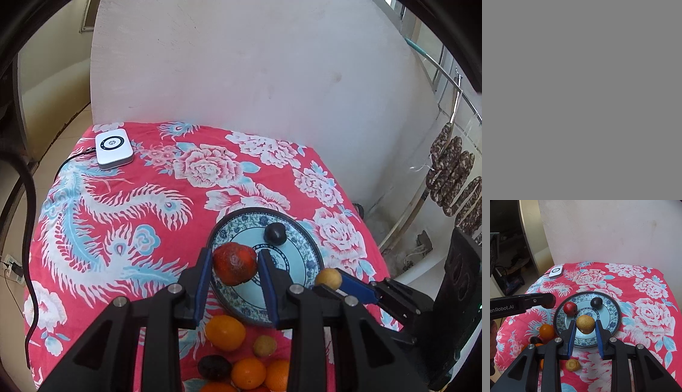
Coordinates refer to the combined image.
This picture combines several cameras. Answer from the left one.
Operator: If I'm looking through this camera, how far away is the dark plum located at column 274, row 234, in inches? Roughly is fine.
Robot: Close to 8 inches.
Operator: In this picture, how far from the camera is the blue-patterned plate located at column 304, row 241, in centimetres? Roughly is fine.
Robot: About 23 centimetres from the camera.
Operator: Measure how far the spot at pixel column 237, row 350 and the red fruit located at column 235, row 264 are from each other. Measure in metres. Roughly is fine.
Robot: Straight line: 0.10 metres.
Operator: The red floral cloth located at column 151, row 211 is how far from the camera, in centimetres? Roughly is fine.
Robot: Somewhere near 20 centimetres.
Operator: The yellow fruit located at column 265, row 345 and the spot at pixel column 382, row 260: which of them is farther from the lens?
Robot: The spot at pixel column 382, row 260 is further.
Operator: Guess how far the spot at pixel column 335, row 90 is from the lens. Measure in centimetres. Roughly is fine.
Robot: About 33 centimetres from the camera.
